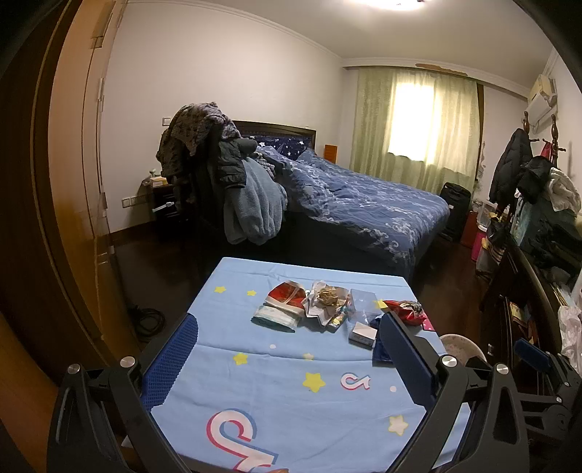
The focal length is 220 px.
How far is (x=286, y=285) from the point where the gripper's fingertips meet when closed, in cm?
36.1

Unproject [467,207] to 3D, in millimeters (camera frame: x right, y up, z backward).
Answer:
(2397, 566, -2196)

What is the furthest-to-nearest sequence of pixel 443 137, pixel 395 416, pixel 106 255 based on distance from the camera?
pixel 443 137 → pixel 106 255 → pixel 395 416

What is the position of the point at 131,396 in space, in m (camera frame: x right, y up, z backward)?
(-0.049, -0.046, -0.046)

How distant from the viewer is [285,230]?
117.0 centimetres

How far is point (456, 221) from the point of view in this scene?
2.305 meters

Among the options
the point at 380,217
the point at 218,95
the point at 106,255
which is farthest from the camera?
the point at 218,95

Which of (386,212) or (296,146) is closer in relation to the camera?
(386,212)

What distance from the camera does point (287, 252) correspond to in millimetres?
1223

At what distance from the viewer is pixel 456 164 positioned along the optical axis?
2301 millimetres

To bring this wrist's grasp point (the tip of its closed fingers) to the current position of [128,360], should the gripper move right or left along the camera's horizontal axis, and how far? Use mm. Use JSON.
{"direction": "left", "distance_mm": 61}

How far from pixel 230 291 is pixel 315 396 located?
0.319m

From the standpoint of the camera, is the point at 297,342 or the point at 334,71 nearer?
the point at 297,342

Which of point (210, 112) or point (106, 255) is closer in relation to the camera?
point (106, 255)

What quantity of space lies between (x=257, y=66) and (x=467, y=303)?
325.3 centimetres

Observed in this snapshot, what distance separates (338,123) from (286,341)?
386.2cm

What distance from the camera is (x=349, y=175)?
2348 mm

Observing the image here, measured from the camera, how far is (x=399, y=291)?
581mm

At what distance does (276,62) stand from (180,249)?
8.429ft

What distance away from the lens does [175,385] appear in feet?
0.926

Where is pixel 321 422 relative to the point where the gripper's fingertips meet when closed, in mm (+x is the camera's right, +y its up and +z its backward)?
(51, -222, -126)

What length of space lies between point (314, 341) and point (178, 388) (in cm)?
26.7

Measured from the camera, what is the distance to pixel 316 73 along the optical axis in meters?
2.585

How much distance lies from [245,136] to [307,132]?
1.142 meters

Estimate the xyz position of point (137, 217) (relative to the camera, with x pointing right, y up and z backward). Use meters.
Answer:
(-1.473, 0.325, -1.831)

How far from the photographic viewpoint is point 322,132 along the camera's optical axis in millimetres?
3170

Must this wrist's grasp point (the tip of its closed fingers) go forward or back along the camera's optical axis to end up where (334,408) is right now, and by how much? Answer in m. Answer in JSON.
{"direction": "forward", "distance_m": 0.149}
